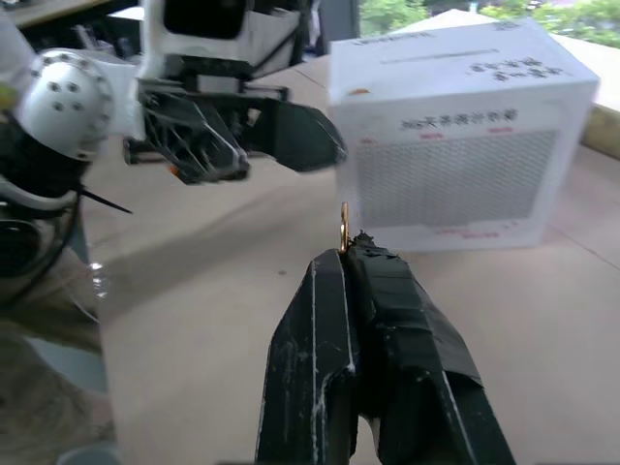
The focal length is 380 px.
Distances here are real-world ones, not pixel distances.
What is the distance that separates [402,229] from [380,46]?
0.495ft

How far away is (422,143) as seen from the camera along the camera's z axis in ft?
0.882

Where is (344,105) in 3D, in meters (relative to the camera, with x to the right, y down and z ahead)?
(0.026, -0.082, 0.256)

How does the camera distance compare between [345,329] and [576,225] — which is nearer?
[345,329]

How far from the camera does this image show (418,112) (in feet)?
0.836

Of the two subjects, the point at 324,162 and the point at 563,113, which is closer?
the point at 324,162

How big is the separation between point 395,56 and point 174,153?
0.205m

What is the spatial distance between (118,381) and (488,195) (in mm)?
309

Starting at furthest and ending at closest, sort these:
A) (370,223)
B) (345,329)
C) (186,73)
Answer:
(370,223), (186,73), (345,329)

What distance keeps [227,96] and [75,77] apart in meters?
0.123

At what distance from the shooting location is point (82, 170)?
0.282 m

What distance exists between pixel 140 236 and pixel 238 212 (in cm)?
10.3

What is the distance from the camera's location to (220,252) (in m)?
0.358

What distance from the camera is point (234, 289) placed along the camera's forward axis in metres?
0.324

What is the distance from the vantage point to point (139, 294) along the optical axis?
1.089 feet

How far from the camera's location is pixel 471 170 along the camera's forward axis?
279mm

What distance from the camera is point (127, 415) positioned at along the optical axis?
0.255 m

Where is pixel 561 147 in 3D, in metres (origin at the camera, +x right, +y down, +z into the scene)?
(0.177, -0.055, 0.260)

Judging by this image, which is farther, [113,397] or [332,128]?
[113,397]

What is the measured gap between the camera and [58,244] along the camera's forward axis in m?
0.320

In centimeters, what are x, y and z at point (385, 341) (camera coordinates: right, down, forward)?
(1.3, 1.8, 6.1)

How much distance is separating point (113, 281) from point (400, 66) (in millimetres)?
306

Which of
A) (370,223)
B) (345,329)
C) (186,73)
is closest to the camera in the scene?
(345,329)
